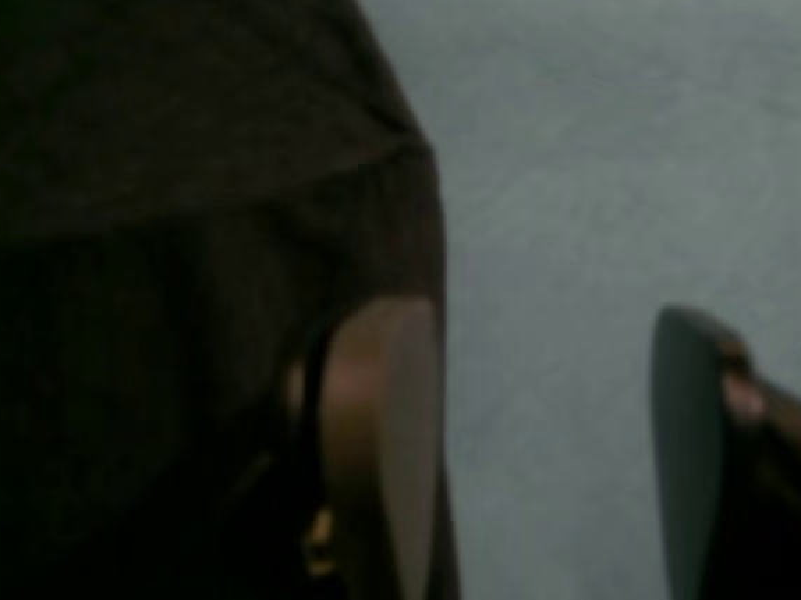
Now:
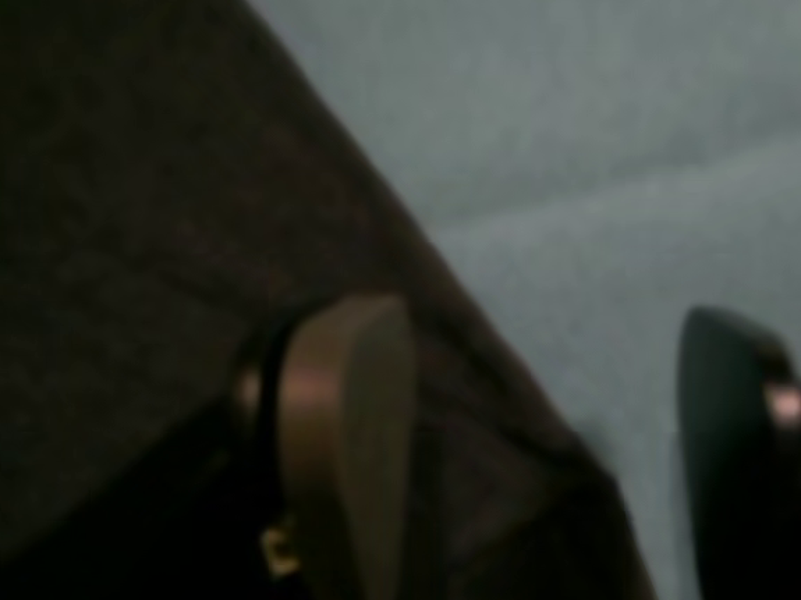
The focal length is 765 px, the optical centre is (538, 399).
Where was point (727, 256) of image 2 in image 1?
[572, 15]
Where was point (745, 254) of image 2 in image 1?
[585, 16]
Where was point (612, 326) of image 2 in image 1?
[483, 41]
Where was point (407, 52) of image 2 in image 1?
out of view
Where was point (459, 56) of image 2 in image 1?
out of view
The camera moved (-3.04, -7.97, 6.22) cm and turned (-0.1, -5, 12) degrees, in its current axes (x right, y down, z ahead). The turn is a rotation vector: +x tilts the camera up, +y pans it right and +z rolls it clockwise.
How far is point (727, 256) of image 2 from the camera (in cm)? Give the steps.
Match in image 1: (572, 15)
Lens distortion: small
Corrected for the turn = (572, 15) rotated by (0.1, 5, -12) degrees = (557, 6)
Shift in y = 6 − 256 = -250 px
Pixels from centre = 6 − 399 = -393 px
Depth = (focal length × move down − pixels from centre × move ahead) / shift = (765 × (-7.97) − (-393) × 6.22) / (-250) = (-6097.05 − (-2444.46)) / (-250) = -3652.59 / (-250) = 14.6 cm
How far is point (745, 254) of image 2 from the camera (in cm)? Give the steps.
Match in image 1: (585, 16)
Lens distortion: small
Corrected for the turn = (585, 16) rotated by (0.1, 5, -12) degrees = (570, 4)
Shift in y = 4 − 254 = -250 px
Pixels from centre = 4 − 399 = -395 px
Depth = (focal length × move down − pixels from centre × move ahead) / shift = (765 × (-7.97) − (-395) × 6.22) / (-250) = (-6097.05 − (-2456.9)) / (-250) = -3640.15 / (-250) = 14.6 cm
